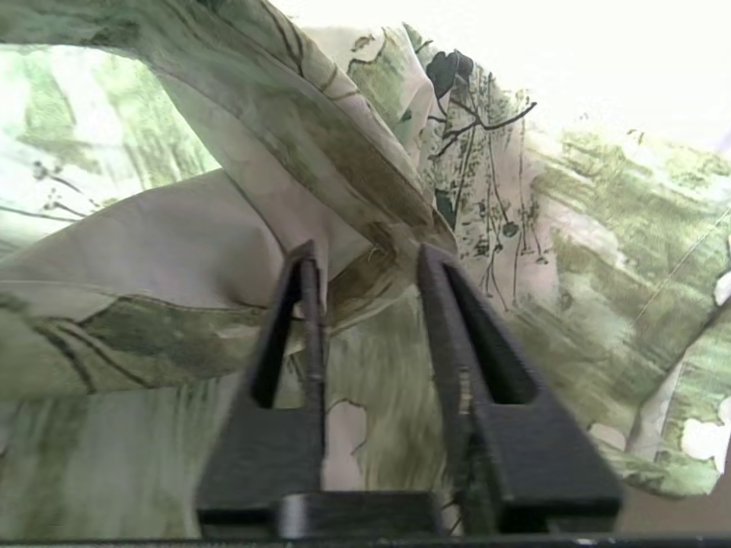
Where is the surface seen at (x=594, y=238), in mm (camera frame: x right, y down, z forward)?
(102, -16, 226)

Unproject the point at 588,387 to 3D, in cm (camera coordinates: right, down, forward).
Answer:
(9.8, 5.0, 22.2)

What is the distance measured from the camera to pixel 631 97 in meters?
0.233

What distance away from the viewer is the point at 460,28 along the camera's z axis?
0.800ft

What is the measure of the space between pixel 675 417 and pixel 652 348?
0.031 m

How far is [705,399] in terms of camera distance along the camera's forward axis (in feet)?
0.712

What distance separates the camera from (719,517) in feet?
0.709

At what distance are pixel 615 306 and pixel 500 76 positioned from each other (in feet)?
0.393

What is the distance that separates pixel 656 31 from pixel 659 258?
0.104m

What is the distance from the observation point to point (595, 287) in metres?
0.225

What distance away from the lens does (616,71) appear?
0.770ft

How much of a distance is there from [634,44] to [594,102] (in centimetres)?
3.1

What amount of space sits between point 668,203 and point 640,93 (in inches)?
2.11

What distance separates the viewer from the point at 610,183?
0.751ft

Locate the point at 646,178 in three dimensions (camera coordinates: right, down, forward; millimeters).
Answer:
(125, -43, 227)

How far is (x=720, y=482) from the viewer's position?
0.216 metres

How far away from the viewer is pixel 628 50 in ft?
0.766

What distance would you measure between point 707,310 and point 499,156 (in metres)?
0.111
